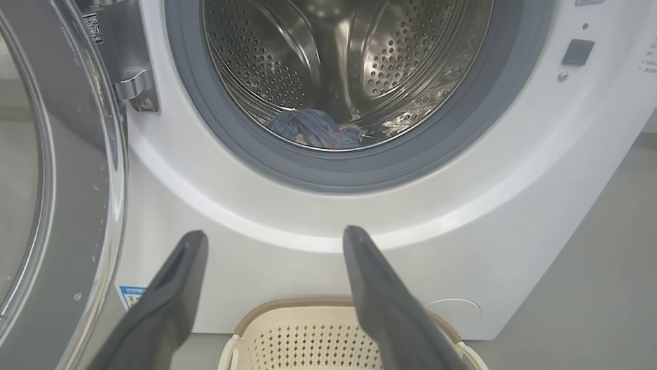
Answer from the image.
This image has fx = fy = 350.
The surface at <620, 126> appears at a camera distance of 36.0 centimeters.
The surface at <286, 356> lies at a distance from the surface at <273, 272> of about 15.0 centimeters.
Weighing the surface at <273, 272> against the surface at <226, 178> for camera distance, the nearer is the surface at <226, 178>.
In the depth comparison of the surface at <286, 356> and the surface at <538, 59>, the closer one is the surface at <538, 59>.
